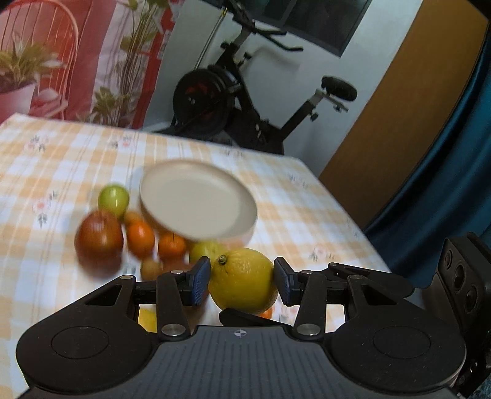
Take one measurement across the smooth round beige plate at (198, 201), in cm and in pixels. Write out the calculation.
Physical span ≈ 19.2 cm
Edges: (144, 175), (253, 227)
Apparent span = sqrt((253 - 144)^2 + (227 - 175)^2) = 121 px
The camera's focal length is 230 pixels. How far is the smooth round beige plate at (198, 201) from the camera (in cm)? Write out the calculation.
Distance from the camera = focal length * physical span / apparent span = 230 * 19.2 / 121 = 36.5 cm
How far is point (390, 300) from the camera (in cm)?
6.8
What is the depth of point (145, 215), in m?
0.310
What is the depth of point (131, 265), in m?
0.248
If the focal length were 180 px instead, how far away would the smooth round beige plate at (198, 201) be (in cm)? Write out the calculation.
Distance from the camera = focal length * physical span / apparent span = 180 * 19.2 / 121 = 28.6 cm
